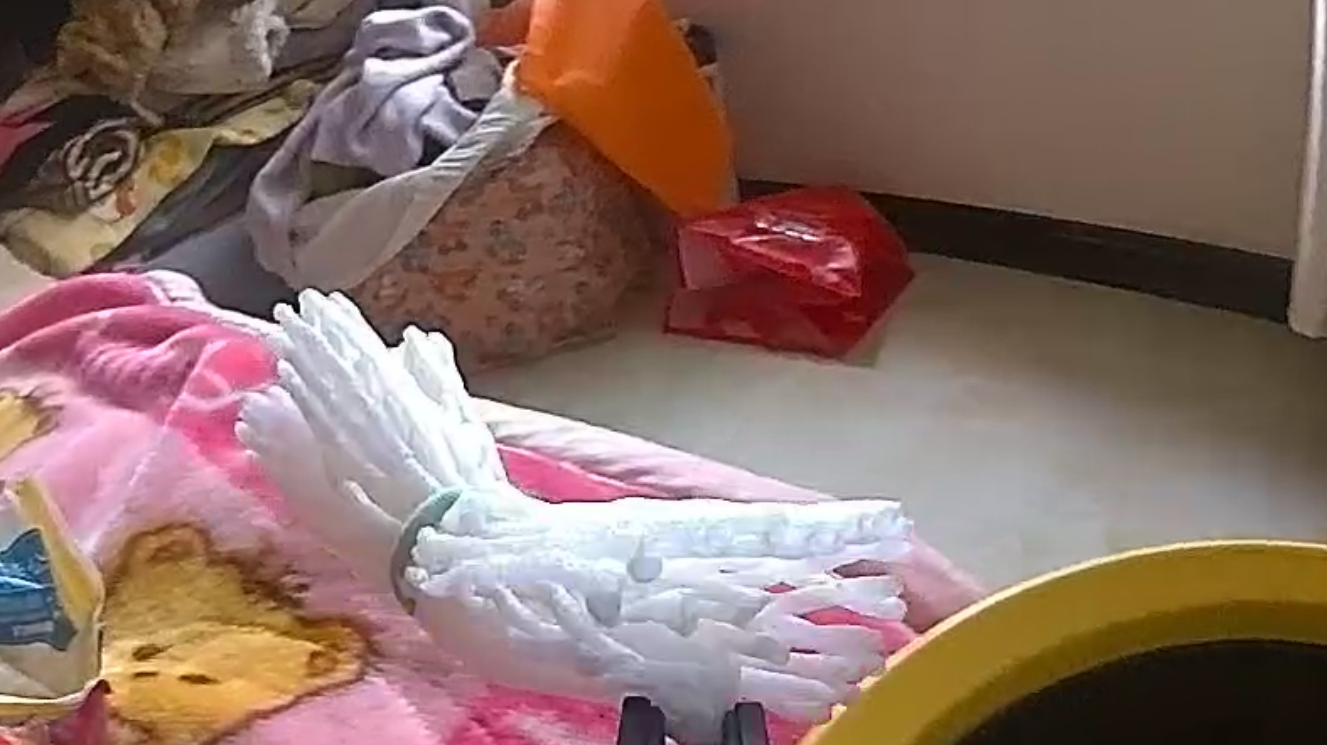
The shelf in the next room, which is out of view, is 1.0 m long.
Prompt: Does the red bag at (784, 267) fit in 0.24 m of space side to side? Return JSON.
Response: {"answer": false}

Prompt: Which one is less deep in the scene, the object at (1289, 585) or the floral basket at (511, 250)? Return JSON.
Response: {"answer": "object at (1289, 585)"}

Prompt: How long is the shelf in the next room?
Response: 1.0 m

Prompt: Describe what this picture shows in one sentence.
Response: A bundle of white, finger-like strands held by a band lies on a pink blanket with a bear design, with a pile of fabric, a floral container, orange and red plastic-looking items and a yellow-rimmed round object around it.

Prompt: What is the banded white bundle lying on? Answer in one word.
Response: Blanket

